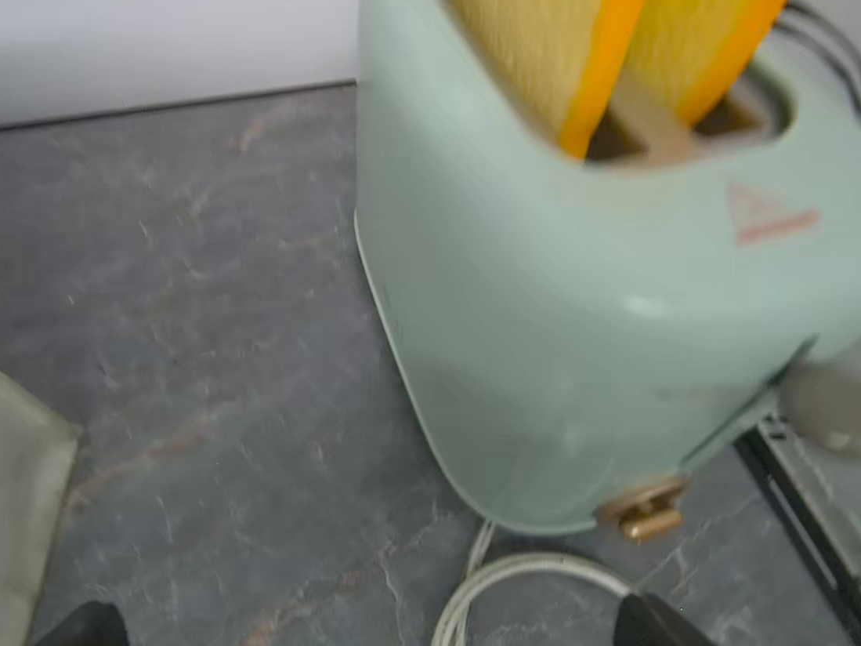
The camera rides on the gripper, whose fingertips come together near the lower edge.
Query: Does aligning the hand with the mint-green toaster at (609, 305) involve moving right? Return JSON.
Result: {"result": true}
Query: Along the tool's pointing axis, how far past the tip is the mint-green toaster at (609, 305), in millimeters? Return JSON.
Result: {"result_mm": 59}
